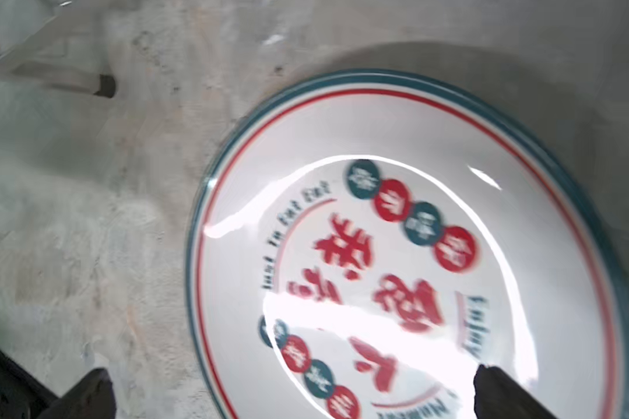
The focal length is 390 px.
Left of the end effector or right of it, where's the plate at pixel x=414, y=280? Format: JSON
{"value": "right"}
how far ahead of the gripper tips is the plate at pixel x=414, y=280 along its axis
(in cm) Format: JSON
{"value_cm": 7.7}
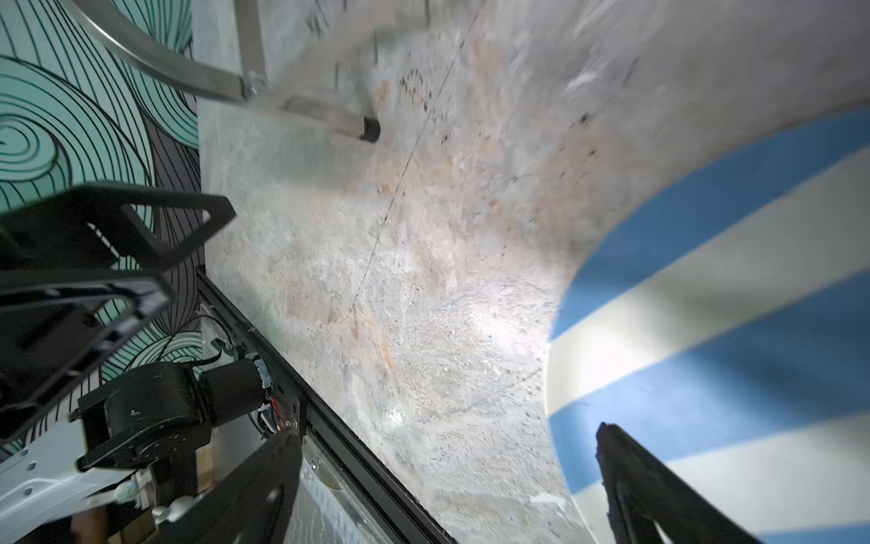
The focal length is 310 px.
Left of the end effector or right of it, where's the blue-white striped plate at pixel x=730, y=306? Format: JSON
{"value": "right"}
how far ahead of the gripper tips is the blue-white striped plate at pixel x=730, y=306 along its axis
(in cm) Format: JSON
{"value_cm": 3.4}
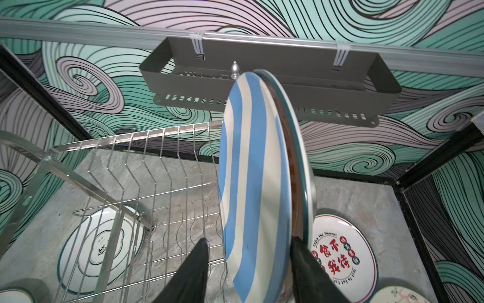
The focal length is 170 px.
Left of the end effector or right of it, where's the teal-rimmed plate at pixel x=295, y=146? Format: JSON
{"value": "right"}
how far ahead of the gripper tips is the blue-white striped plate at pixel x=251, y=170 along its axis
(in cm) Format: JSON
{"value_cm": 6.4}
